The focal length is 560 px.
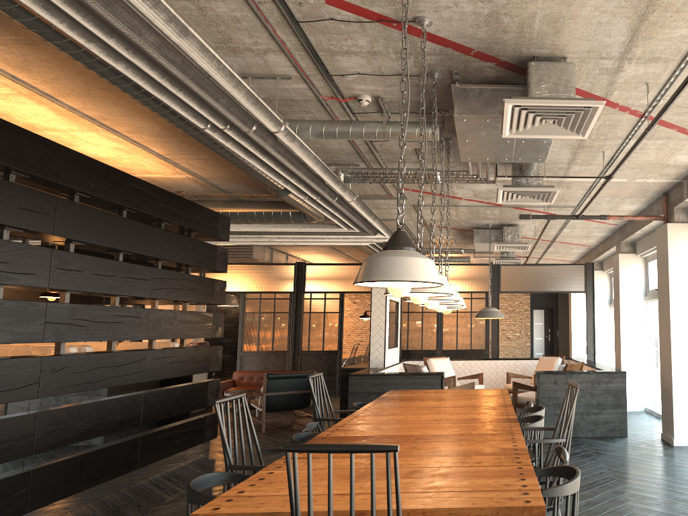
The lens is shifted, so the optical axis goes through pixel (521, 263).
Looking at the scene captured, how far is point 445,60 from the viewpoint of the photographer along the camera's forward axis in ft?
11.8

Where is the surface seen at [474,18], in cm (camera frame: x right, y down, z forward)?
(-26, -137, 312)

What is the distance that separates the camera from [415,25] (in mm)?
3193

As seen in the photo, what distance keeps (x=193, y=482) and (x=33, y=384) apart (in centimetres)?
246

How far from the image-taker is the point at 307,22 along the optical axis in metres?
3.11

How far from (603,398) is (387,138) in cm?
448

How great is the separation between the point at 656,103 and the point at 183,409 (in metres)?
5.50

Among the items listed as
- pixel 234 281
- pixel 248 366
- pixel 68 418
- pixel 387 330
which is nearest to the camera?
pixel 68 418

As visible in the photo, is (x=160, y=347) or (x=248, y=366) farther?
(x=248, y=366)

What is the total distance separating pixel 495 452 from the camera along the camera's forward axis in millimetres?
2675

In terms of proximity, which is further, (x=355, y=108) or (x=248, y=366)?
(x=248, y=366)

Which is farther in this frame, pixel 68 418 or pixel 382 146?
pixel 382 146

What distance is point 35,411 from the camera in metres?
3.96

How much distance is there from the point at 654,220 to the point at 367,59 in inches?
176

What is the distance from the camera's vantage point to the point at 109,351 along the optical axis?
4.82 meters

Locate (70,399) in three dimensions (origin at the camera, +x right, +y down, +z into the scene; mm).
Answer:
(-3462, 1043, 4294)

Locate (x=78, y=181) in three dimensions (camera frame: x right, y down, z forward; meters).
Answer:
(-3.40, -0.64, 4.30)

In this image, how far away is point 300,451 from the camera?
169cm

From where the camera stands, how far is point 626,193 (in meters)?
7.15

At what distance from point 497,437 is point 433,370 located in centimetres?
664

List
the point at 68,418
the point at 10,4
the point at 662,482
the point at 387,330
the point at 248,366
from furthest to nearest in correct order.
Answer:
the point at 248,366
the point at 387,330
the point at 662,482
the point at 68,418
the point at 10,4

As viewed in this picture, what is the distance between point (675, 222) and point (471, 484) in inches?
214

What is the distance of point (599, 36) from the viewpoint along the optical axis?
332 cm
